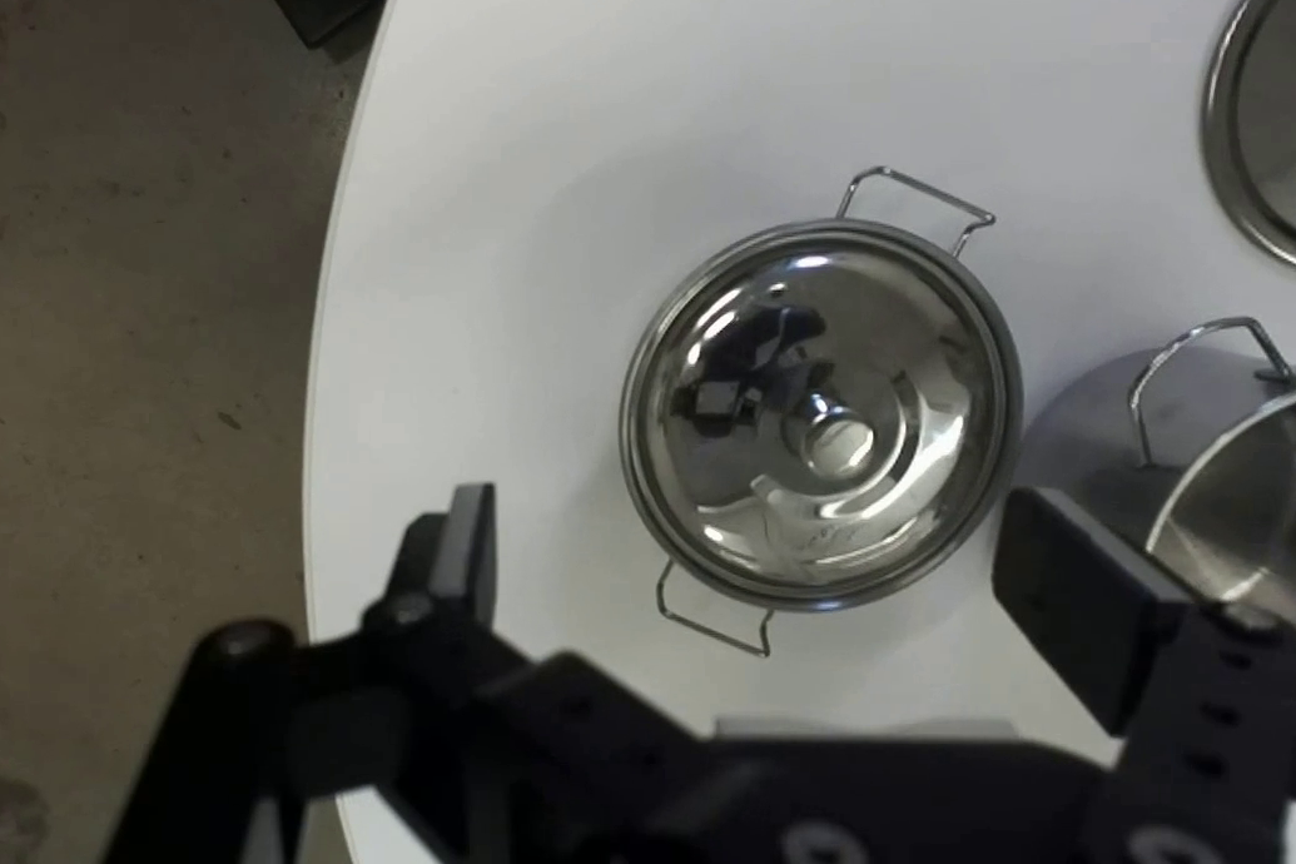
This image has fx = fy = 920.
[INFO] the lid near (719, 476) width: 9.5 cm
